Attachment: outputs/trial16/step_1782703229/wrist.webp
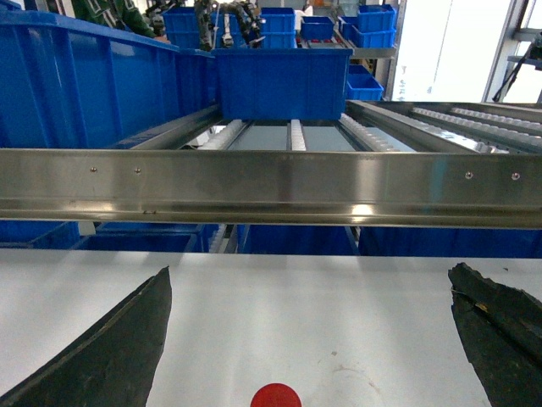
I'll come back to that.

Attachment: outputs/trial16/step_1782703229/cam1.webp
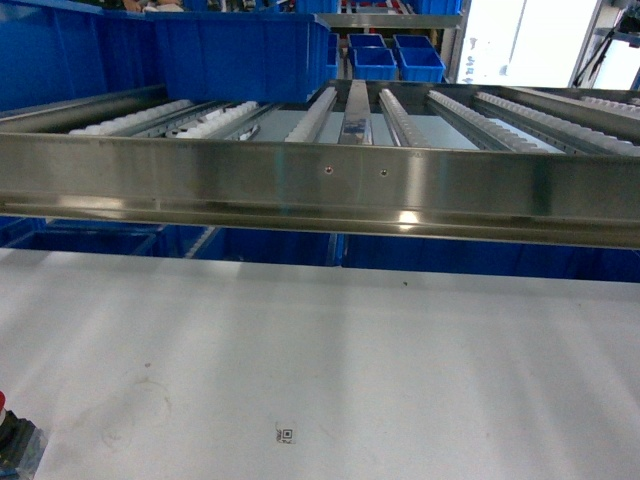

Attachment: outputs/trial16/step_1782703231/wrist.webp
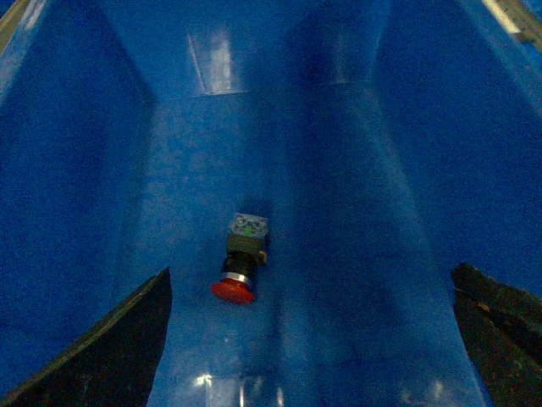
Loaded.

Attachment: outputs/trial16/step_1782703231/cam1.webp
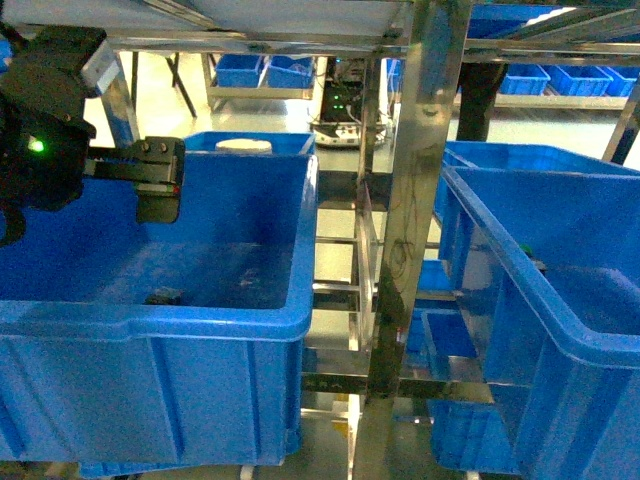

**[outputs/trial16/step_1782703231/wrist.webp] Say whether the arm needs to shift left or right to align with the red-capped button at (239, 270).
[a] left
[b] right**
a

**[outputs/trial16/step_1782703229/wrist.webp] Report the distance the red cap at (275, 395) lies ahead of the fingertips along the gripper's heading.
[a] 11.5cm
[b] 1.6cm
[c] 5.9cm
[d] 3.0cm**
c

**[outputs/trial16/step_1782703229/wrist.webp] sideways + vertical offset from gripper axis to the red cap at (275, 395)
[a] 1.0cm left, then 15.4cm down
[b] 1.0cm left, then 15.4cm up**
a

